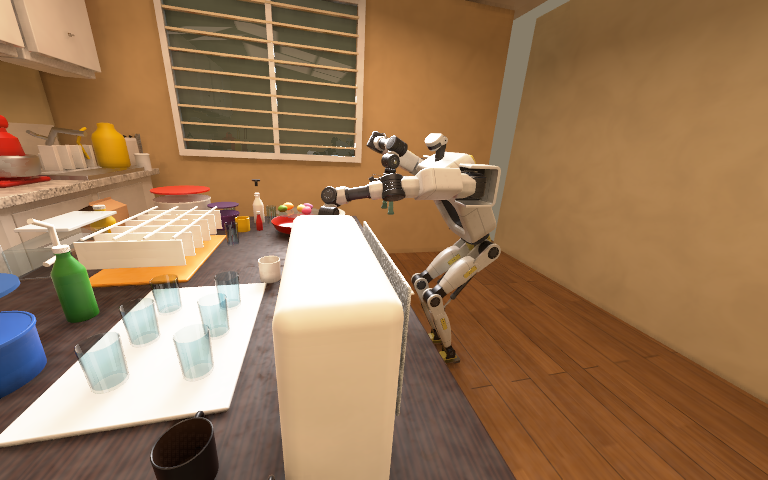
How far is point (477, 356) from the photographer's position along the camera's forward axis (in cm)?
193.9

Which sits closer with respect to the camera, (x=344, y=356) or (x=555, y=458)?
(x=344, y=356)

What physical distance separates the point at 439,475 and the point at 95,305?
3.824 feet

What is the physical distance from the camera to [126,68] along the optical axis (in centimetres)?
246.8

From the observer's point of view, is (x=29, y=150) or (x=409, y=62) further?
(x=409, y=62)

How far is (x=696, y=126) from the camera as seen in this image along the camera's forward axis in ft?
6.44

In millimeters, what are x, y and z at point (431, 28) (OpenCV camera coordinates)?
(498, -2220, 2945)

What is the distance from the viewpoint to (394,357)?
40.0 cm

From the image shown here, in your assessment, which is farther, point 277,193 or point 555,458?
point 277,193

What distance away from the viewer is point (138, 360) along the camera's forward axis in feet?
2.48

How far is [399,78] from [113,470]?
3382mm

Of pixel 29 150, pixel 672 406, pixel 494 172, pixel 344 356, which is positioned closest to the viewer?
pixel 344 356

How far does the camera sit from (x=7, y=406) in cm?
62.6

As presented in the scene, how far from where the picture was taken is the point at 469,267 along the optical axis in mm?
1632

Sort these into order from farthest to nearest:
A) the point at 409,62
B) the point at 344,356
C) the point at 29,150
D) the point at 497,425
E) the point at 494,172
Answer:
the point at 409,62 > the point at 29,150 > the point at 497,425 > the point at 494,172 > the point at 344,356

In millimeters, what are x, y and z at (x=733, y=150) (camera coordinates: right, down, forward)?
(2236, -572, 1795)

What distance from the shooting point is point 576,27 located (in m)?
2.82

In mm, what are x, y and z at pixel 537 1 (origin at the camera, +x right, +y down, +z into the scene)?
(1573, -2444, 2875)

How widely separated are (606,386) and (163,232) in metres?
2.59

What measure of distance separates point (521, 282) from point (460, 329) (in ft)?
4.18

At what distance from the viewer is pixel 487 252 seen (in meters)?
1.64

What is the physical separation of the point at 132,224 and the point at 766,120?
3.57 meters

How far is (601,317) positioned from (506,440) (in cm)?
176.0
